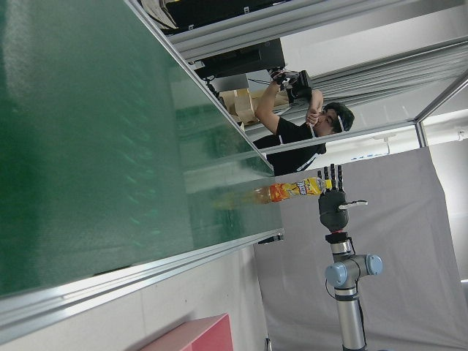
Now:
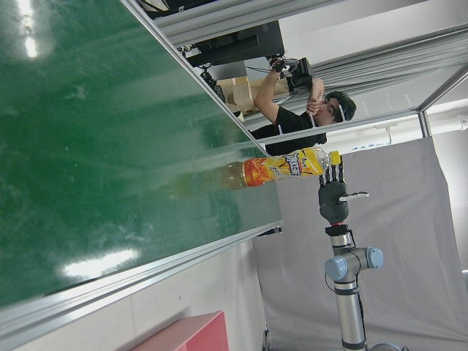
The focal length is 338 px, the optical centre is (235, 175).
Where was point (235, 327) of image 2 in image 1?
[237, 333]
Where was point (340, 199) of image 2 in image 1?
[339, 207]
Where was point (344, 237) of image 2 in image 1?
[343, 244]
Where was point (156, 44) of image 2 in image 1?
[172, 61]
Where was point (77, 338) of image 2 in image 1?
[93, 333]
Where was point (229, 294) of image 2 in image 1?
[231, 300]
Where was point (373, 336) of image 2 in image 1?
[373, 342]
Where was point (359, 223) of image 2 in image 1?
[358, 231]
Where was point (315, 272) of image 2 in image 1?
[316, 280]
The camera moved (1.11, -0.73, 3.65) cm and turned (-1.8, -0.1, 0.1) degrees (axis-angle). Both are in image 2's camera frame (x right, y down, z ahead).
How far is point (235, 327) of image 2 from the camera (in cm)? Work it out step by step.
Match in image 1: (237, 333)
Lens distortion: small
Corrected for the turn = (237, 333) rotated by (1.8, 0.1, -0.1) degrees = (238, 320)
Disparity in y = 320 - 327 = -7 px, too small to triangulate
Depth by eye ≈ 115.4 cm
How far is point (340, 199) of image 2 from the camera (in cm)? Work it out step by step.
Match in image 1: (339, 207)
Lens distortion: small
Corrected for the turn = (339, 207) rotated by (1.8, 0.1, -0.1) degrees = (339, 196)
Disparity in y = 196 - 199 = -3 px, too small to triangulate
Depth by eye ≈ 127.9 cm
